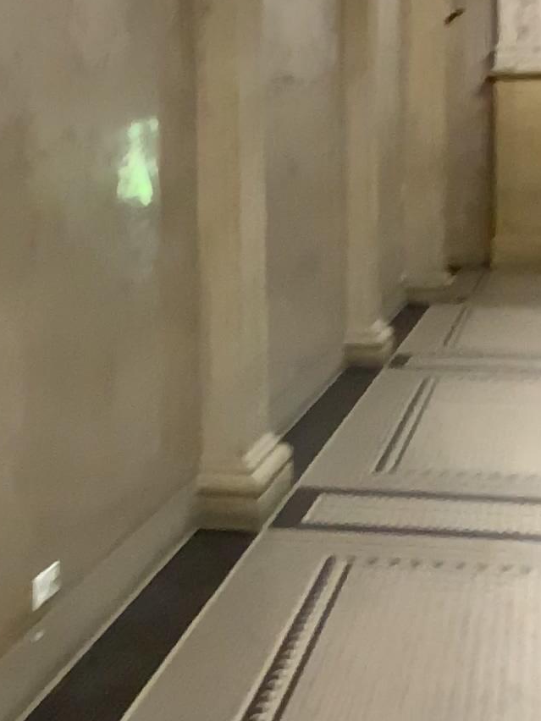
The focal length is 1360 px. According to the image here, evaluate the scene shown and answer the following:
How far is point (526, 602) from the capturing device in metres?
4.56

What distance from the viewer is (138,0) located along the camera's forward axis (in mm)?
4660

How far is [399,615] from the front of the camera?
4.45 metres

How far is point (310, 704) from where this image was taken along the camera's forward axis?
376 cm

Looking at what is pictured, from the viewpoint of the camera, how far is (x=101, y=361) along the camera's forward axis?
4376 mm

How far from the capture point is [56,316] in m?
3.96

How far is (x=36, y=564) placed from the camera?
3.89 metres

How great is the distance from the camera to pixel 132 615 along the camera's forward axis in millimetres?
4440
